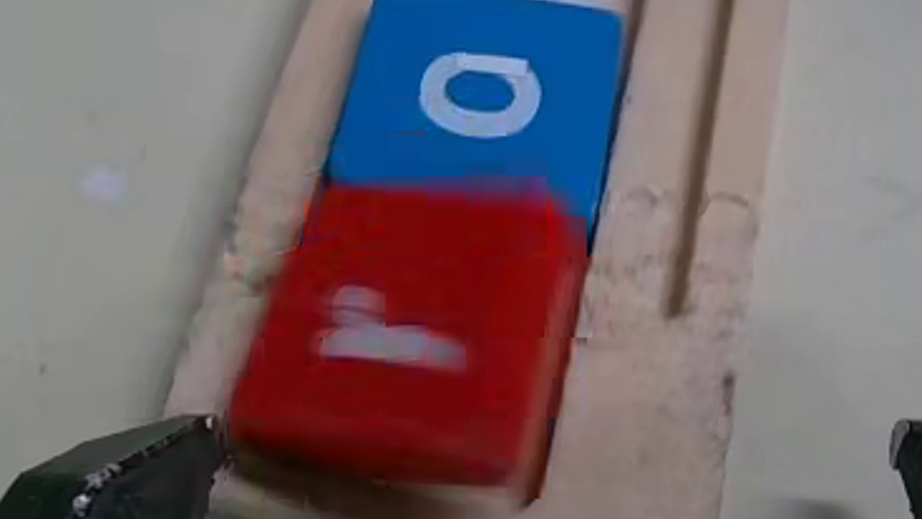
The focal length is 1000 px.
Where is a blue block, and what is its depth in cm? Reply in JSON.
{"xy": [479, 89], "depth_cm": 11.2}
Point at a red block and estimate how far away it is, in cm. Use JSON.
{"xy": [406, 359], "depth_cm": 9.7}
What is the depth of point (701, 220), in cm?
11.5
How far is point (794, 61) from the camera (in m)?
0.126
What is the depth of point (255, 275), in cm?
11.4
